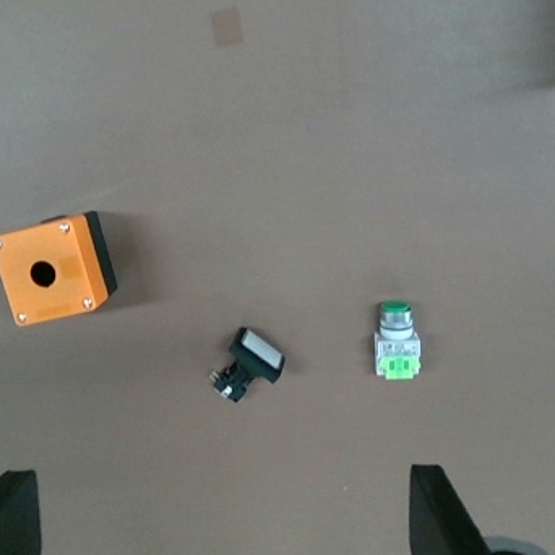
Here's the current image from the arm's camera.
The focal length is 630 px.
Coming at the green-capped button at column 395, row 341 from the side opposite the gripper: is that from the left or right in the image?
right
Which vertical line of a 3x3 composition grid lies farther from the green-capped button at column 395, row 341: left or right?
left
